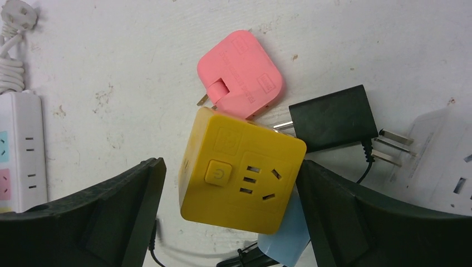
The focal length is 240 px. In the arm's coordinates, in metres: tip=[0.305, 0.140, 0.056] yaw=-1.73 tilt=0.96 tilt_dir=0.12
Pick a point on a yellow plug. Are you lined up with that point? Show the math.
Yellow plug: at (243, 158)
Spot straight below the gripper: (229, 162)
Error right in the picture: about 0.017 m
Error up in the picture: about 0.004 m
Picture right, in the arm's axes = (cos(yaw), sin(yaw)) = (cos(-1.73), sin(-1.73)) = (-0.159, -0.987)
Picture up, in the arm's axes = (-sin(yaw), cos(yaw)) = (0.987, -0.159)
Move = error right * picture right + error up * picture up = 0.017 * (-0.159, -0.987) + 0.004 * (0.987, -0.159) = (0.001, -0.017) m
Goal = tip + move = (0.305, 0.140) + (0.001, -0.017) = (0.306, 0.123) m
Distance to move = sqrt(0.001^2 + (-0.017)^2) = 0.017 m
Lined up (within 0.02 m)? 0.017 < 0.02, so yes
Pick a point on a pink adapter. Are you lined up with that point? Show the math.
Pink adapter: at (240, 75)
Spot straight below the gripper: (229, 162)
Error right in the picture: about -0.005 m (as if seen from straight overhead; perspective puts the point's pixel right of the landing spot)
Error up in the picture: about 0.064 m
Picture right, in the arm's axes = (cos(yaw), sin(yaw)) = (cos(-1.73), sin(-1.73)) = (-0.159, -0.987)
Picture up, in the arm's axes = (-sin(yaw), cos(yaw)) = (0.987, -0.159)
Move = error right * picture right + error up * picture up = -0.005 * (-0.159, -0.987) + 0.064 * (0.987, -0.159) = (0.064, -0.005) m
Goal = tip + move = (0.305, 0.140) + (0.064, -0.005) = (0.369, 0.135) m
Distance to move = sqrt(0.064^2 + (-0.005)^2) = 0.064 m
Lined up (within 0.02 m)? 0.064 >= 0.02, so no
